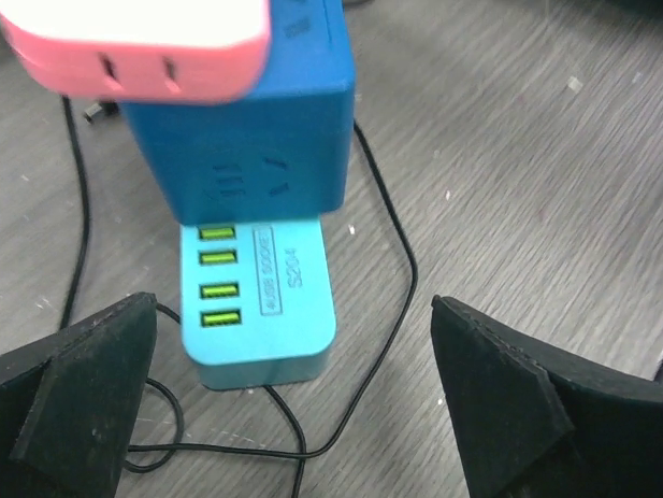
Relative to the camera, the spot at pixel column 436, row 133 sits at a depth of 23.4 centimeters.
Looking at the spot at pixel column 615, row 286 and the spot at pixel column 528, row 29, what sits nearer the lens is the spot at pixel column 615, row 286.
Between the spot at pixel column 264, row 209 and the spot at pixel column 68, row 28, the more distant from the lens is the spot at pixel column 264, row 209.
The range from the camera to the spot at pixel column 389, row 138 is 22.9 centimeters.
The spot at pixel column 18, row 45 appears at a camera distance of 8.9 centimeters.
